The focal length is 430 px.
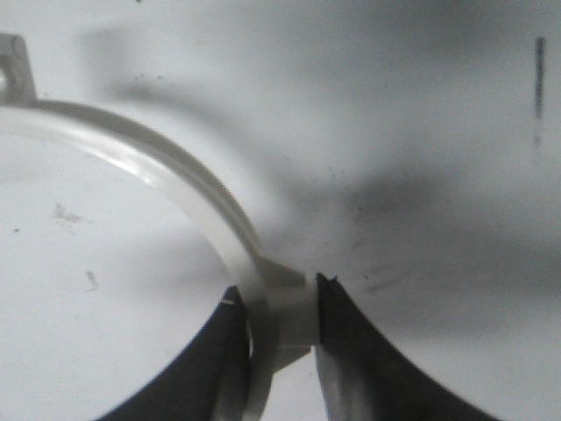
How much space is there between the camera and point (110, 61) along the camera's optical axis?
0.451 ft

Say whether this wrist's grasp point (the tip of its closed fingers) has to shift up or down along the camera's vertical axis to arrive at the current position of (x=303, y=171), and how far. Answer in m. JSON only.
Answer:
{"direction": "up", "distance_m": 0.042}

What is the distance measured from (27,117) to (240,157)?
0.224 feet

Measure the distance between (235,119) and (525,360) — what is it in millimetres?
141

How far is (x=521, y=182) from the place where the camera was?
14.8 cm

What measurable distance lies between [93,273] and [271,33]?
105mm

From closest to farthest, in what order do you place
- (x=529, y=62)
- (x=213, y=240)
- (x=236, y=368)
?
1. (x=236, y=368)
2. (x=213, y=240)
3. (x=529, y=62)

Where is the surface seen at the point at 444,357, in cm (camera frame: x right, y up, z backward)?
(6.4, -6.0, -16.6)

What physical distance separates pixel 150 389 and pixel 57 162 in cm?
10.4

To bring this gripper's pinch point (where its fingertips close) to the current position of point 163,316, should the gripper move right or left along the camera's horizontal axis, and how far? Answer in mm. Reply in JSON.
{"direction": "left", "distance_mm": 46}

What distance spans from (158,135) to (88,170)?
40mm

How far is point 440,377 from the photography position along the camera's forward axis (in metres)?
0.168

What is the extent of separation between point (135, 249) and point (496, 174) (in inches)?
5.05

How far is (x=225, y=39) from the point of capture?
0.135 metres

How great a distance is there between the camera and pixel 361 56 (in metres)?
0.137

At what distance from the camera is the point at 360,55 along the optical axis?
0.137 metres

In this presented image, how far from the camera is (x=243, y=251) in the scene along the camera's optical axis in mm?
100

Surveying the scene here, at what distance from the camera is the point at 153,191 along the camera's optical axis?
15.0cm

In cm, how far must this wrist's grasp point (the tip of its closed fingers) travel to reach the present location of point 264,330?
1.7

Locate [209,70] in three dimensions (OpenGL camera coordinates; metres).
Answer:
(-0.022, 0.041, -0.138)

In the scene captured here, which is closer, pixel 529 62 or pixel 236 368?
pixel 236 368

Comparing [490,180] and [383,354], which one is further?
[490,180]

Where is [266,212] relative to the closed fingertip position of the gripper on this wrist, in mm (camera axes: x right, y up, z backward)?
(-7, 28, -35)

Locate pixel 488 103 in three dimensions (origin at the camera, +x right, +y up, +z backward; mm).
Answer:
(68, 31, -140)

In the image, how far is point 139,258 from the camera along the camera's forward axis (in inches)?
6.18

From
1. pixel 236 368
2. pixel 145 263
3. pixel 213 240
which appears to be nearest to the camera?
pixel 236 368

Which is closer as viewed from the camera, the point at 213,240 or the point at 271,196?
the point at 213,240
